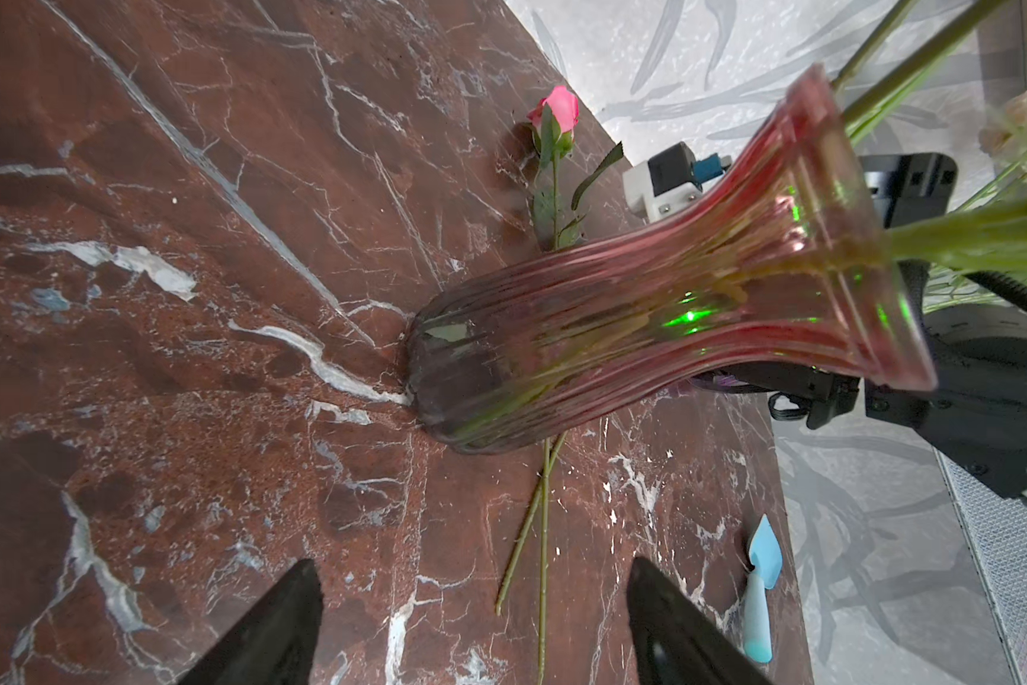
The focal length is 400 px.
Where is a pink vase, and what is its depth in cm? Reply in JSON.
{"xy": [765, 277], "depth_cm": 11.7}
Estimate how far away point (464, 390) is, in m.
0.213
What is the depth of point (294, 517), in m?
0.195
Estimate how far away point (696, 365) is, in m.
0.155
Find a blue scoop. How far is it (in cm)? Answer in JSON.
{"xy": [765, 554], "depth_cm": 53.5}
